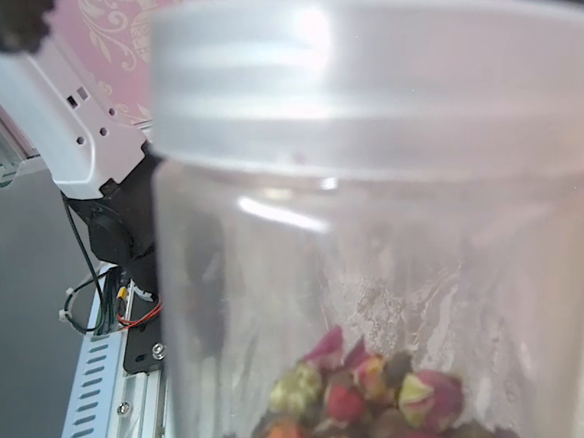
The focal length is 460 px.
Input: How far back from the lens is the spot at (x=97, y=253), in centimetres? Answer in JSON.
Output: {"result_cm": 43.7}
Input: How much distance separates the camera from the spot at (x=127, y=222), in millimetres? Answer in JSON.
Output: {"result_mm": 415}
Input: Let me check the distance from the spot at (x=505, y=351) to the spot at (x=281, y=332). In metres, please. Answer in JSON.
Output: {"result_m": 0.028}
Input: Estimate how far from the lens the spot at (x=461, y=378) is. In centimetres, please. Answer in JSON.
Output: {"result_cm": 5.2}
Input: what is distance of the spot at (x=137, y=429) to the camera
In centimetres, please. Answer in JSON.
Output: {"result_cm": 42.7}
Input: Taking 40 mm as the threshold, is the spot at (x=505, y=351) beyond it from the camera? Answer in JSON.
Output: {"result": true}
